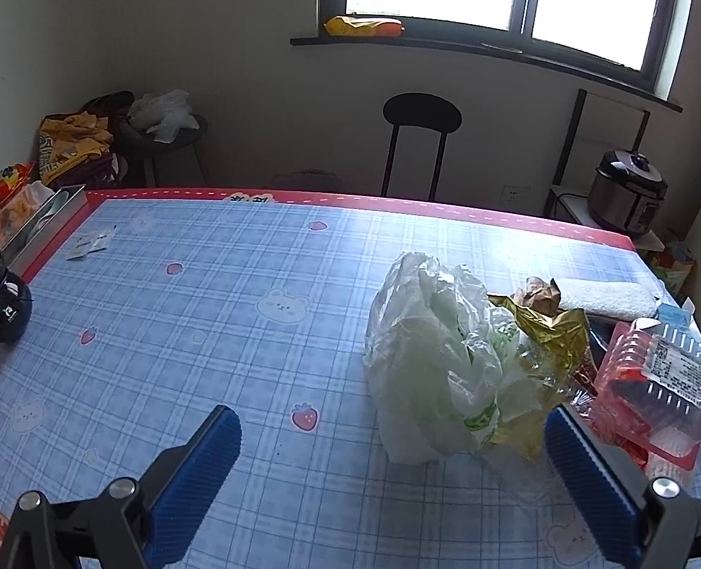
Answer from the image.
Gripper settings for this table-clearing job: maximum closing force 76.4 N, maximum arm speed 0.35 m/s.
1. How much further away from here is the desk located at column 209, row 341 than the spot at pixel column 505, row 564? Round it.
About 0.19 m
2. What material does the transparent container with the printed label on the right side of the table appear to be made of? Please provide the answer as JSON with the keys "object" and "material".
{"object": "transparent container", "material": "plastic"}
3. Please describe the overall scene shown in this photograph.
The photograph shows a room with a large table covered in a blue patterned cloth, with a plastic bag and assorted packaging gathered toward the right side. Two dark gripper fingers with blue pads are visible at the bottom of the view. In the background there are a dark chair, a window with a packet on its sill, and a rounded kitchen appliance resting on a seat.
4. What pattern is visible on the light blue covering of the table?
The covering has a plaid pattern decorated with small strawberries and bear faces.
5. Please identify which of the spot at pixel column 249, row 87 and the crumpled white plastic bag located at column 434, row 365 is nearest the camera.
The crumpled white plastic bag located at column 434, row 365
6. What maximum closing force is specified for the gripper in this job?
The specified maximum closing force is 76.4 N.
